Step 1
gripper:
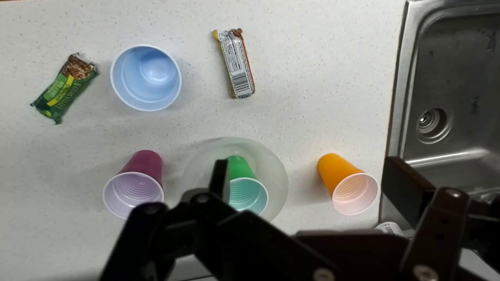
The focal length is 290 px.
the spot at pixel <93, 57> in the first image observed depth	47 centimeters
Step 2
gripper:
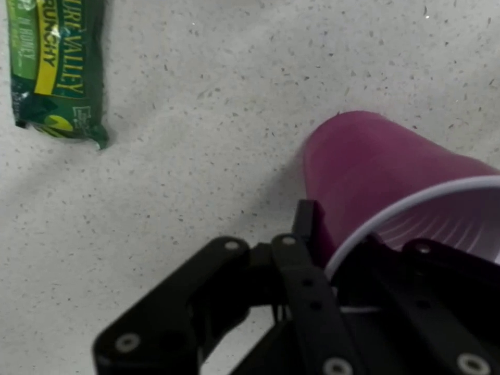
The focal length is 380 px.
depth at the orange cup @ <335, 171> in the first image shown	55 centimeters
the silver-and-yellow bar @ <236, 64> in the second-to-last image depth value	49 centimeters
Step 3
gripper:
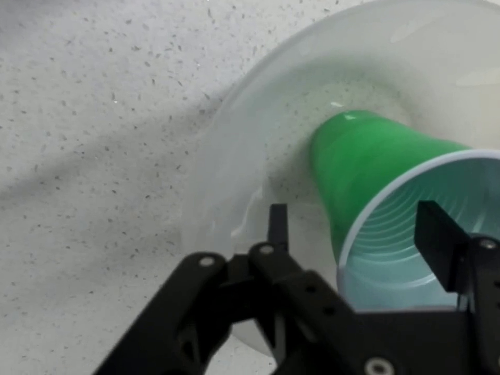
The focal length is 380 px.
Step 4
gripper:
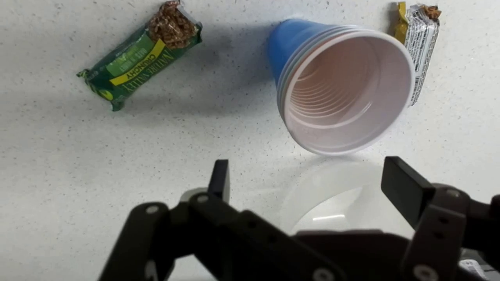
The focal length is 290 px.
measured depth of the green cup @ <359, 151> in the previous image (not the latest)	17 centimeters
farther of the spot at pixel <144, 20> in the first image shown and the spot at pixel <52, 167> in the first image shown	the spot at pixel <52, 167> in the first image shown
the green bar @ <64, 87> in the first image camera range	47 centimeters
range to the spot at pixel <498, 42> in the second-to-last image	23 centimeters
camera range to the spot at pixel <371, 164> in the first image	65 centimeters
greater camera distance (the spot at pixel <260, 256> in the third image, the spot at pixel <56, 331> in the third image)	the spot at pixel <56, 331> in the third image
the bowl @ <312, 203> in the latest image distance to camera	35 centimeters
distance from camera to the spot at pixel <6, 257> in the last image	43 centimeters
